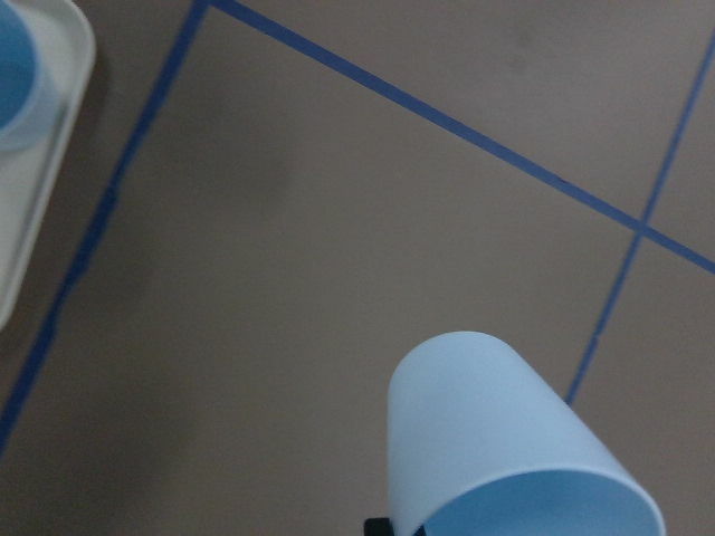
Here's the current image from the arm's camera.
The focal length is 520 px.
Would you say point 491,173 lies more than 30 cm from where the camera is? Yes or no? Yes
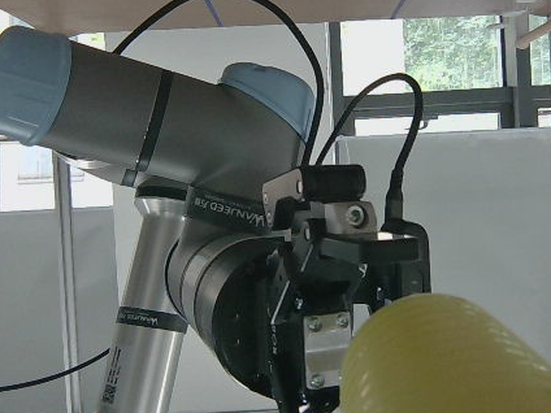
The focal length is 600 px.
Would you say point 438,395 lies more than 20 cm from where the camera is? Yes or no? No
